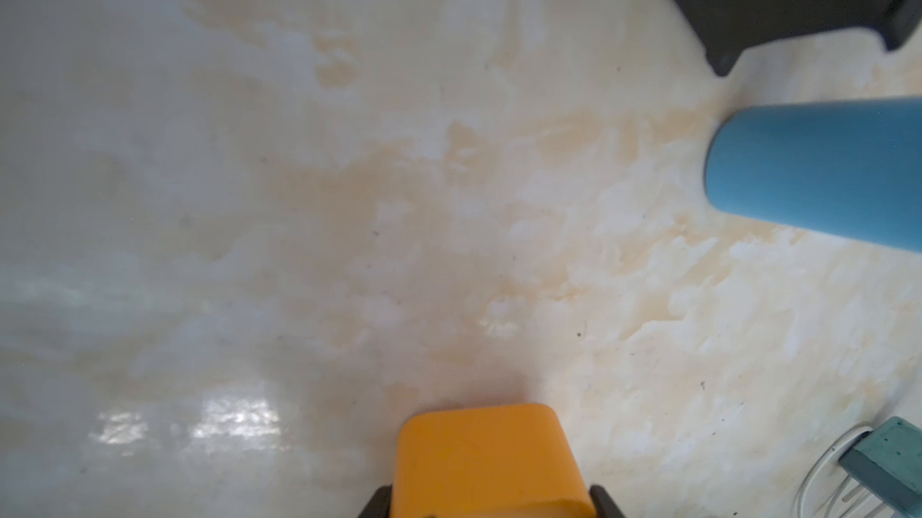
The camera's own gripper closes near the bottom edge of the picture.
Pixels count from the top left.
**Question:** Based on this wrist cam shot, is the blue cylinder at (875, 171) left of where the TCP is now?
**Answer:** no

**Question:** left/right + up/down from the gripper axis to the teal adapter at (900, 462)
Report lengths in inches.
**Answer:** right by 9.9 in, then down by 3.6 in

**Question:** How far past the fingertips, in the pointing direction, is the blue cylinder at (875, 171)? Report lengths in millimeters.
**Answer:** around 15 mm

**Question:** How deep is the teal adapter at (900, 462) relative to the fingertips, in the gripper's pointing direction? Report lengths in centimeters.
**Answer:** around 9.3 cm

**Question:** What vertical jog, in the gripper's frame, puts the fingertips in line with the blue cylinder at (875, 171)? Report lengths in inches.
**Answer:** up by 3.1 in

